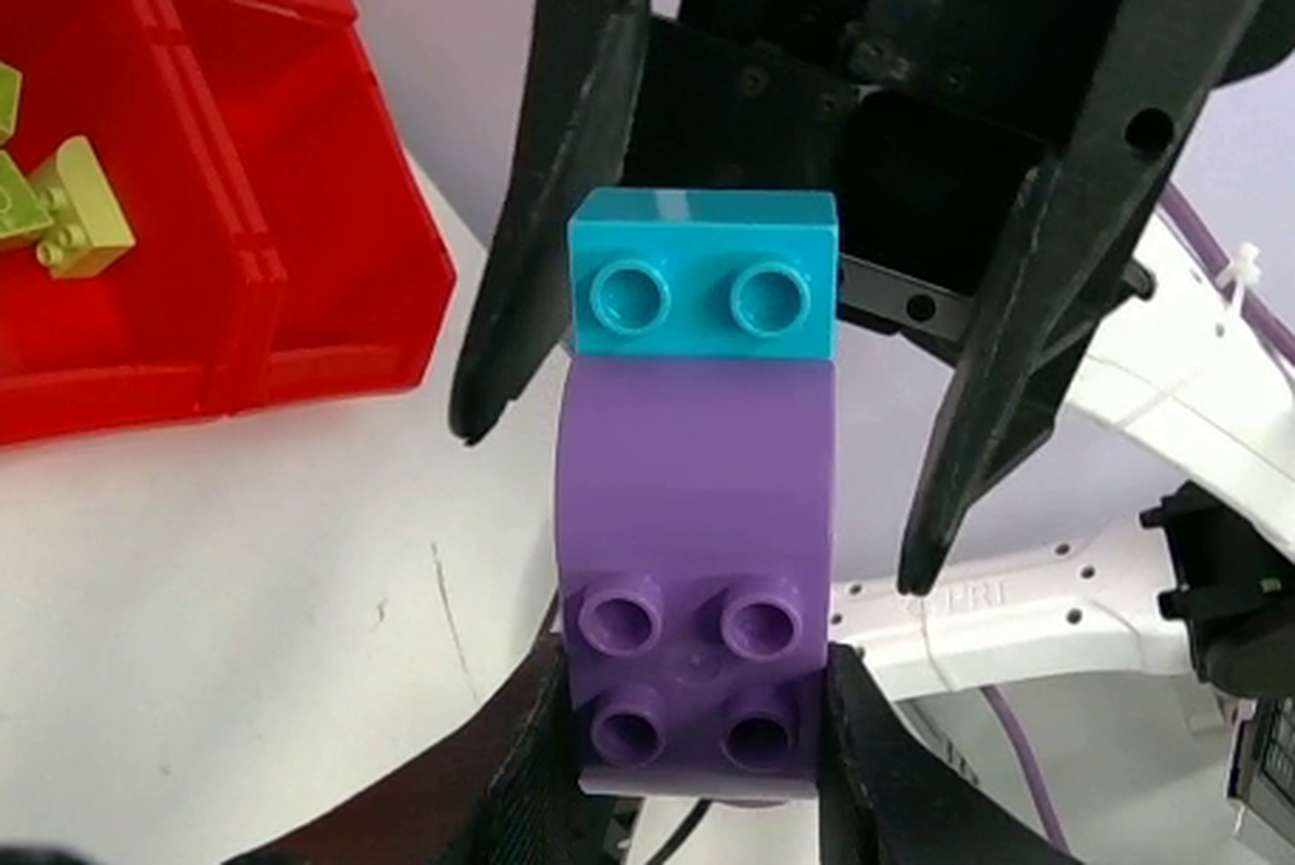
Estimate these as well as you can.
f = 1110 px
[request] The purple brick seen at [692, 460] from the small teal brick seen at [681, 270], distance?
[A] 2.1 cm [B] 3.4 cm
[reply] A
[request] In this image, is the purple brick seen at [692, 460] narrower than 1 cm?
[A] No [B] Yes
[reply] A
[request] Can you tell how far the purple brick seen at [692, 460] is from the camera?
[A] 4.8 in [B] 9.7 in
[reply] A
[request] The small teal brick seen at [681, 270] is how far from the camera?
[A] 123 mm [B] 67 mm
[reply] A
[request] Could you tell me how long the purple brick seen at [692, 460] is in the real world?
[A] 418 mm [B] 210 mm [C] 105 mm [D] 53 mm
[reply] D
